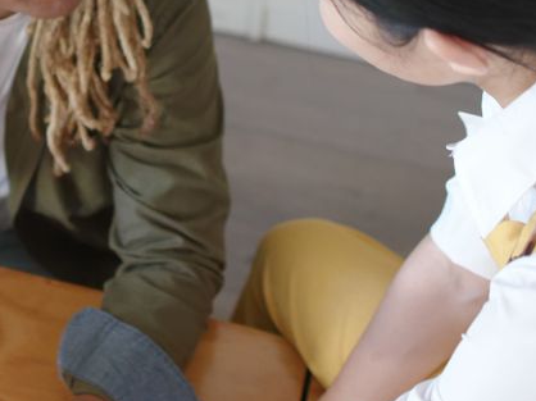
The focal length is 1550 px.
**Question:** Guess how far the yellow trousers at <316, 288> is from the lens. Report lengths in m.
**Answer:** 1.55

